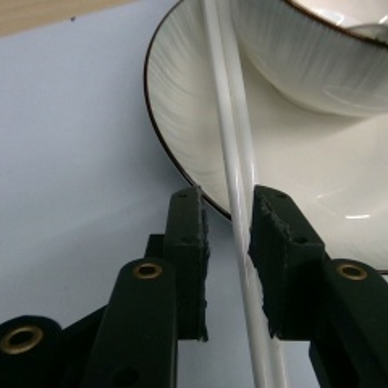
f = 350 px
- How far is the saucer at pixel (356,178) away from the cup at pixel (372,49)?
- 0.073 metres
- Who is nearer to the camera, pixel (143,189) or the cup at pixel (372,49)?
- the cup at pixel (372,49)
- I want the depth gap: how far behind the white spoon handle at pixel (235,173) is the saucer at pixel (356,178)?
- 0.048 metres
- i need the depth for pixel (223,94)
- 0.145 metres
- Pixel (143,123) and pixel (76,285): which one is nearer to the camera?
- pixel (76,285)
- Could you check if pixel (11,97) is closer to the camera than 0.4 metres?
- yes
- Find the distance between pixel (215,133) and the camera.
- 0.176 metres
